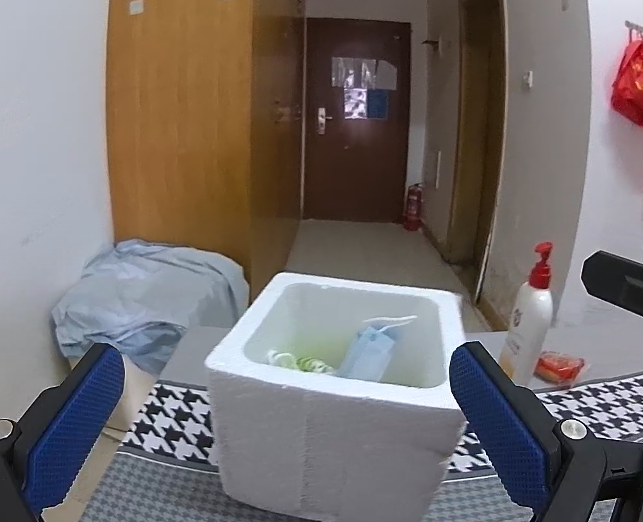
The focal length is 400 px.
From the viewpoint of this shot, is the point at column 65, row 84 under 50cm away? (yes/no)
No.
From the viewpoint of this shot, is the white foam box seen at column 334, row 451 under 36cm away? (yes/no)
Yes.
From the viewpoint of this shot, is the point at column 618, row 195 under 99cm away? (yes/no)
No.
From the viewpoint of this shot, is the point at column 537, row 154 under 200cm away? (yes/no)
Yes.
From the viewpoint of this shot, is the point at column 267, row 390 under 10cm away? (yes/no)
No.
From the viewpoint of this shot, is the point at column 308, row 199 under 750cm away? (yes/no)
Yes.
